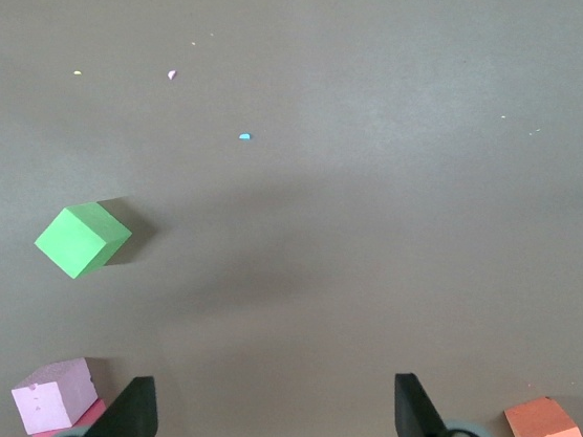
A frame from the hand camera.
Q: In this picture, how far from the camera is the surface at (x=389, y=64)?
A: 44.5 cm
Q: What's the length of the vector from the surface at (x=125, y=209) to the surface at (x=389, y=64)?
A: 35.2 cm
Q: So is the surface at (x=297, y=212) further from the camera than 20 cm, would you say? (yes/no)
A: yes
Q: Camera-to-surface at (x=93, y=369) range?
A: 54.0 cm
